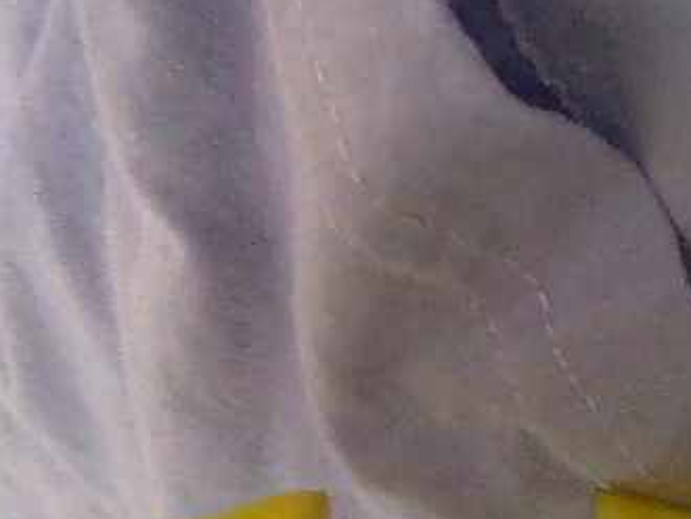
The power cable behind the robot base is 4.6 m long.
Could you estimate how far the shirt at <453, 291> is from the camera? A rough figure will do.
around 3 inches

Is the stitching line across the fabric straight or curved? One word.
curved

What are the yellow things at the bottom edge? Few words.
gripper finger tips

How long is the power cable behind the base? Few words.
4.6 m

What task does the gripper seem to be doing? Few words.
handling a piece of fabric

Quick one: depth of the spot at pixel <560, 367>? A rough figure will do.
around 3 inches

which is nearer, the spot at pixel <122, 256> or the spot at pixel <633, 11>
the spot at pixel <633, 11>

